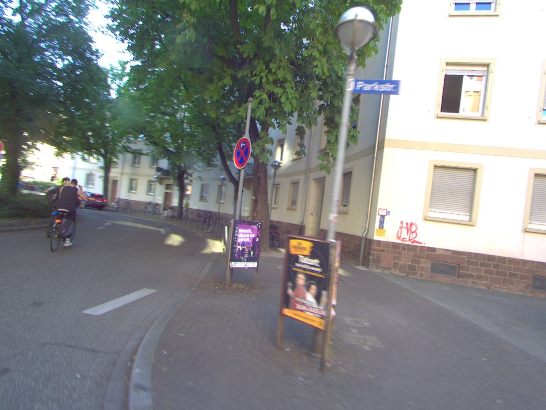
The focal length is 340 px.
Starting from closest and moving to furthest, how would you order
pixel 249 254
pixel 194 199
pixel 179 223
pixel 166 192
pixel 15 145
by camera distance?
pixel 249 254, pixel 15 145, pixel 179 223, pixel 194 199, pixel 166 192

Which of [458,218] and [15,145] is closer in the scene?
[458,218]

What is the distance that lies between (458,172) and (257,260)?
733 centimetres

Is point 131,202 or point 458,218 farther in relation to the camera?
point 131,202

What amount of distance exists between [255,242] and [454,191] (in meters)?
7.08

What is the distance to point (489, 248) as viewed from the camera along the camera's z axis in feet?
32.1

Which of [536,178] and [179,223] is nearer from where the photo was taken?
[536,178]

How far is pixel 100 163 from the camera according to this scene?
42.3 m

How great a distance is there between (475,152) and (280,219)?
530 inches

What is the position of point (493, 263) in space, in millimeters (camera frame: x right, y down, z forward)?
(6395, 1623, 9679)

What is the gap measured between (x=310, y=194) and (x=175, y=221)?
1318 cm

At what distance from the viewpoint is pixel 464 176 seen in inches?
400

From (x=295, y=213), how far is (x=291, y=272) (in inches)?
446

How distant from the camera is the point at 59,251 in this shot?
798 cm

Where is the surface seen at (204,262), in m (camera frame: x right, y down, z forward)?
(-1.87, 1.52, 9.17)

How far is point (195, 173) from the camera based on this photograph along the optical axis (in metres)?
28.9

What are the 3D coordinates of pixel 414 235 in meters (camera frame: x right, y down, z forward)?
(4.34, 0.90, 10.27)

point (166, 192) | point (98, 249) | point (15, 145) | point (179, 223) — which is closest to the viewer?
point (98, 249)

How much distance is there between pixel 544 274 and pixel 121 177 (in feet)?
135

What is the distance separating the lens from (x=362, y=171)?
40.5 ft

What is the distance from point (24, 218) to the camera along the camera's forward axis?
40.5 ft

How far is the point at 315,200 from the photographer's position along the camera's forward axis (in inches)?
713

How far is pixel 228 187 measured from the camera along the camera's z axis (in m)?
30.4
